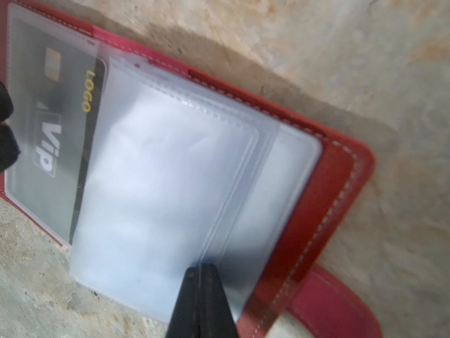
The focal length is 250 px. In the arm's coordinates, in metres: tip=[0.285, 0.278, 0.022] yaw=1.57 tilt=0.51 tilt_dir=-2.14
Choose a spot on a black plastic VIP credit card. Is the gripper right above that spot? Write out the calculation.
Black plastic VIP credit card: at (56, 75)
Going straight down, the gripper lands at: (207, 266)
Error right in the image ~ -0.068 m
Error up in the image ~ 0.072 m
Image right, in the arm's axes = (cos(yaw), sin(yaw)) = (cos(1.57), sin(1.57)) = (0.001, 1.000)
Image up, in the arm's axes = (-sin(yaw), cos(yaw)) = (-1.000, 0.001)
Move = error right * image right + error up * image up = -0.068 * (0.001, 1.000) + 0.072 * (-1.000, 0.001) = (-0.072, -0.068) m
Target = tip + move = (0.285, 0.278) + (-0.072, -0.068) = (0.213, 0.210) m
Distance to move = sqrt((-0.072)**2 + (-0.068)**2) = 0.099 m
Lined up (within 0.02 m)? 0.099 >= 0.02, so no
